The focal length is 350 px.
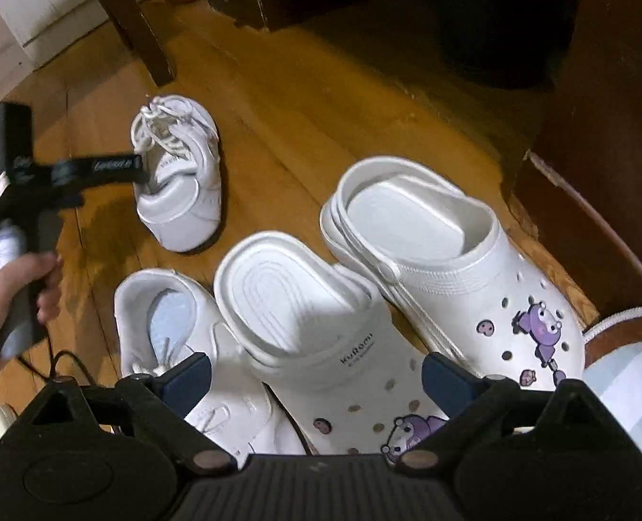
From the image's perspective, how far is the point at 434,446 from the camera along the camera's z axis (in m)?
0.06

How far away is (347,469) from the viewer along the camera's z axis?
55mm

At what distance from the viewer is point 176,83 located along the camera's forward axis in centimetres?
60.0

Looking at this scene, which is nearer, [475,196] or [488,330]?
[488,330]

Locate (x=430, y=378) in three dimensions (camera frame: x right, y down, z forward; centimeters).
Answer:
(3.8, 4.0, 11.4)

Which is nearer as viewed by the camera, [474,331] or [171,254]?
[474,331]

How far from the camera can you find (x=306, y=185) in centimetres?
43.2

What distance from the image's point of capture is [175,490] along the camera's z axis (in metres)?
0.05

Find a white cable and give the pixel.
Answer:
[634, 315]

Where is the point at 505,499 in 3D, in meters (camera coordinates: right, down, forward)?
(0.031, 0.039, 0.043)

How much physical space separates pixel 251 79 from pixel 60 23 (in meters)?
0.94

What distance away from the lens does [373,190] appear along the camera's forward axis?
27.4 centimetres

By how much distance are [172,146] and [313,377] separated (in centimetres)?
27.9

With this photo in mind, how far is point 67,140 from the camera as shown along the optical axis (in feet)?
1.94

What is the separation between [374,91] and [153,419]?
1.776ft

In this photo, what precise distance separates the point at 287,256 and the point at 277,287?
24 millimetres

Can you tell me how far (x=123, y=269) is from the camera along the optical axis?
40.8 centimetres
